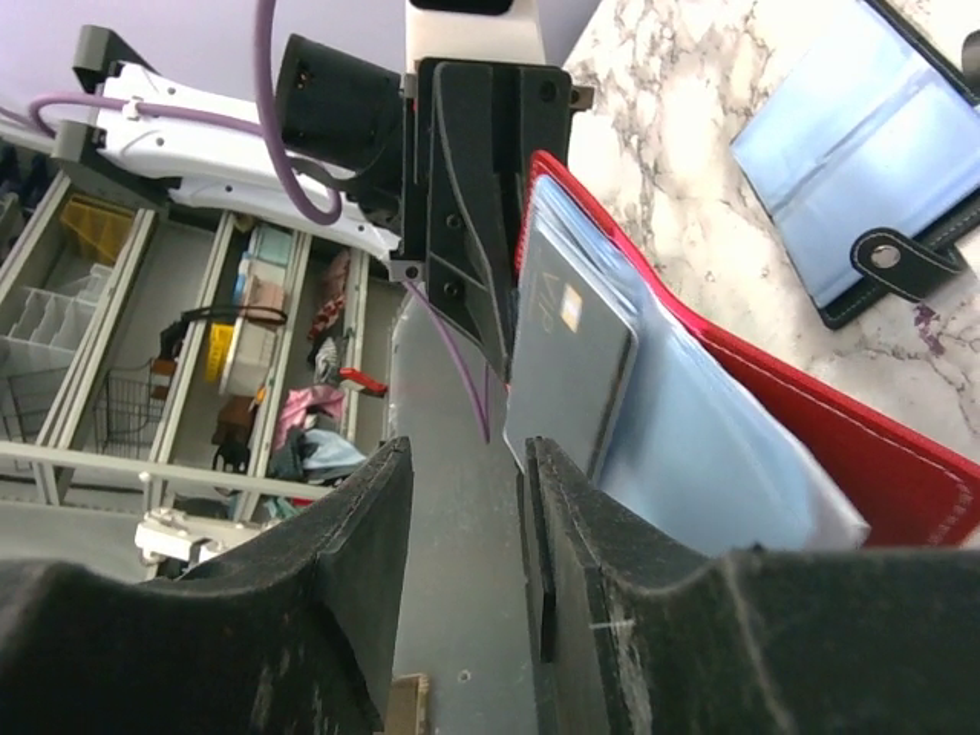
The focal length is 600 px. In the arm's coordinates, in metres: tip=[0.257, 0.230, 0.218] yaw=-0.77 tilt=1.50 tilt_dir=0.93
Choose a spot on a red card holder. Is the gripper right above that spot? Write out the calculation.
Red card holder: at (913, 489)
Where the gripper would land: (945, 548)
Offset right in the picture ≈ 0.068 m, after correcting for the viewing angle (in raw pixels, the point is left of the landing spot)
Offset up in the picture ≈ -0.024 m, after correcting for the viewing angle (in raw pixels, the point is above the landing spot)
Picture right, in the arm's axes = (cos(yaw), sin(yaw)) = (cos(-0.77), sin(-0.77)) = (0.718, -0.696)
Picture up, in the arm's axes = (-sin(yaw), cos(yaw)) = (0.696, 0.718)
Move = offset right · picture right + offset up · picture up = 0.068 · (0.718, -0.696) + (-0.024) · (0.696, 0.718) = (0.032, -0.065) m
Goal = tip + move = (0.257, 0.230) + (0.032, -0.065) = (0.289, 0.165) m
Distance to move = √(0.032² + (-0.065)²) = 0.072 m
Lined up (within 0.02 m)? 0.072 ≥ 0.02, so no
